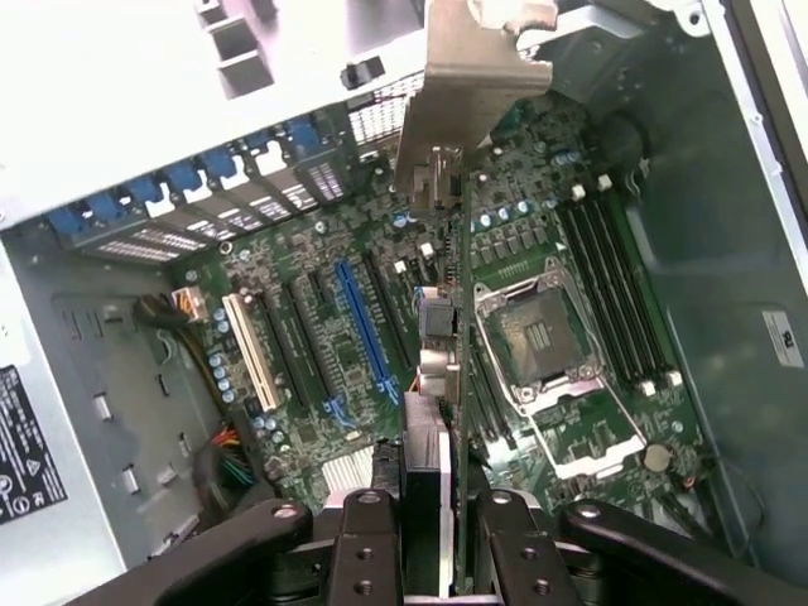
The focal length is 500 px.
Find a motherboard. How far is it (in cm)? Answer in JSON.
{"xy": [578, 413], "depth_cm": 36.2}
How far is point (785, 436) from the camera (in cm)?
27.5
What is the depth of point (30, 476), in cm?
21.7
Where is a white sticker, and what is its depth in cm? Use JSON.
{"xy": [784, 340], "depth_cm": 25.0}
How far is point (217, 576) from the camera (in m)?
0.082
